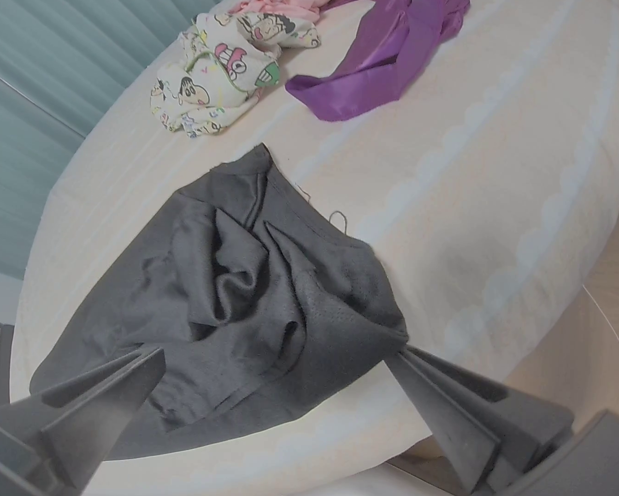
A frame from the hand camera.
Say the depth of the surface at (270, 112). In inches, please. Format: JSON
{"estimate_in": 8.9}
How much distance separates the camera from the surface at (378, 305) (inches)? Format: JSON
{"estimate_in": 4.8}
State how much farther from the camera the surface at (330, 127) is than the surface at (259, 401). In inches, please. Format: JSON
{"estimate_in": 2.8}
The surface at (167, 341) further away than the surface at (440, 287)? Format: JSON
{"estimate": true}
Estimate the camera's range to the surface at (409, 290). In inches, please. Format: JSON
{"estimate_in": 5.0}
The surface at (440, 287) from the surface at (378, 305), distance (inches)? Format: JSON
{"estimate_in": 1.4}
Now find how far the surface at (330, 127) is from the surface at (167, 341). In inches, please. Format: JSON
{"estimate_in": 8.2}
